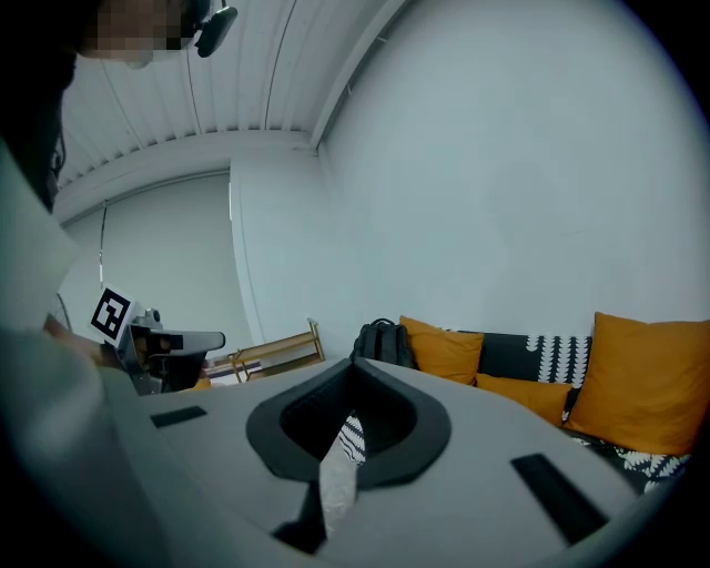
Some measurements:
**What is the distance between the camera and the point at (x=233, y=321)?**
4.3 feet

**I want to know how far the point at (x=297, y=324) is from the point at (x=233, y=321).**
2.0 feet

**Estimate the distance between the camera and the point at (x=345, y=189).**
4.9 feet

**Need the farther of the point at (x=211, y=277) and the point at (x=415, y=219) from the camera.**
The point at (x=211, y=277)

**Report the depth value at the point at (x=353, y=169).**
4.4 feet

**Distance from camera to the point at (x=357, y=212): does it exceed 8 feet? Return a boolean.**
False

**Checking: how far is the point at (x=297, y=324) from my camera right now?**
4.8 feet

